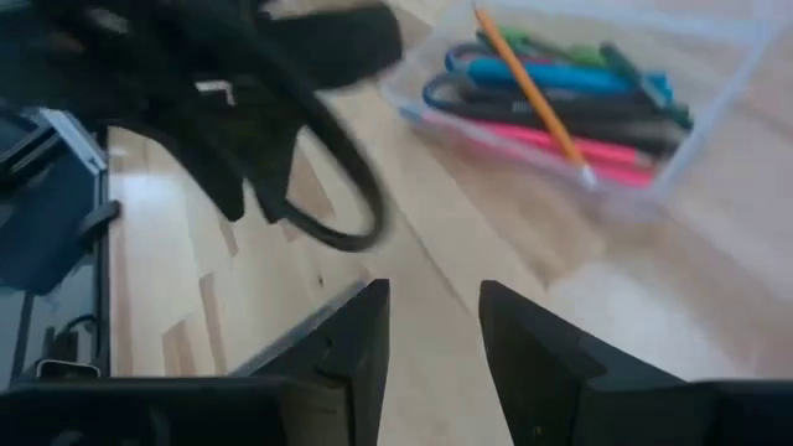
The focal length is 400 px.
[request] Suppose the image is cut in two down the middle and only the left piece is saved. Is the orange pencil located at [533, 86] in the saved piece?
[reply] no
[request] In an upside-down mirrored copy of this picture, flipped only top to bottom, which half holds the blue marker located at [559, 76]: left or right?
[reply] right
